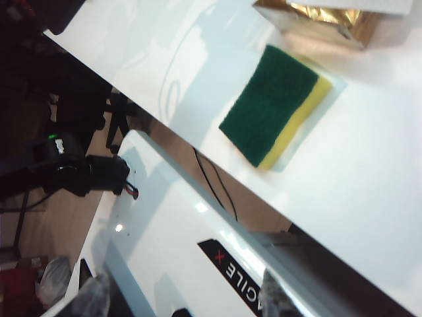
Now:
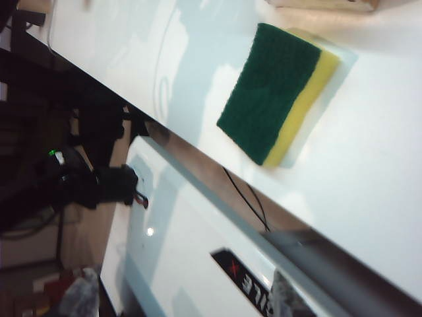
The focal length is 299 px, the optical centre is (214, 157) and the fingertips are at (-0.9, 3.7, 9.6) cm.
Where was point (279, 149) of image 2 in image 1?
[273, 155]
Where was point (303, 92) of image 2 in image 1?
[300, 108]
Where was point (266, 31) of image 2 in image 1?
[272, 52]
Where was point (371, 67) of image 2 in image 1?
[358, 94]
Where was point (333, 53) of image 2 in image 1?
[328, 79]
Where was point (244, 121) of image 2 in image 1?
[244, 127]
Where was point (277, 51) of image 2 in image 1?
[281, 70]
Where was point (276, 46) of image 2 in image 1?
[280, 66]
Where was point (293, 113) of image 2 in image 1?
[288, 125]
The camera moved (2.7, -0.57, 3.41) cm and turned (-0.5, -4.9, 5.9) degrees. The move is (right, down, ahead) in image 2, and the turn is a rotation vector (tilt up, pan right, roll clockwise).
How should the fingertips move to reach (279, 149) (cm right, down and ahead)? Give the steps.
Same point in image 1: (273, 155)
Lens distortion: small
Without the rotation = (273, 155) rotated by (0.5, 4.9, -5.9) degrees = (299, 145)
Shift in x = 299 - 279 = 20 px
Pixels from centre = 299 - 214 = 85 px
Depth = (focal length * move right - pixels from centre * move ahead) / shift = (299 * 2.7 - 85 * 3.41) / 20 = (807.3 - 289.85) / 20 = 517.45 / 20 = 25.9 cm
Right of the camera = (x - centre x) * depth / focal length = (279 - 214) * 25.9 / 299 = 5.6 cm
Down from the camera = (y - centre y) * depth / focal length = (149 - 157) * 25.9 / 299 = -0.7 cm
Offset = (right, down, depth) - fingertips = (5.6, -0.7, 25.9) - (-0.9, 3.7, 9.6) = (6.5, -4.4, 16.3) cm
If I closed now, would that point be between the fingertips? no
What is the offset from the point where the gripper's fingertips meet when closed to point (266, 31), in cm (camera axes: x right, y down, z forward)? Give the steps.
Same point in image 1: (272, 52)
Lens distortion: small
Without the rotation = (272, 52) rotated by (0.5, 4.9, -5.9) degrees = (288, 40)
Shift in x = 288 - 266 = 22 px
Pixels from centre = 288 - 214 = 74 px
Depth = (focal length * move right - pixels from centre * move ahead) / shift = (299 * 2.7 - 74 * 3.41) / 22 = (807.3 - 252.34) / 22 = 554.96 / 22 = 25.2 cm
Right of the camera = (x - centre x) * depth / focal length = (266 - 214) * 25.2 / 299 = 4.4 cm
Down from the camera = (y - centre y) * depth / focal length = (31 - 157) * 25.2 / 299 = -10.6 cm
Offset = (right, down, depth) - fingertips = (4.4, -10.6, 25.2) - (-0.9, 3.7, 9.6) = (5.3, -14.3, 15.6) cm
If I closed now, would that point be between the fingertips? no
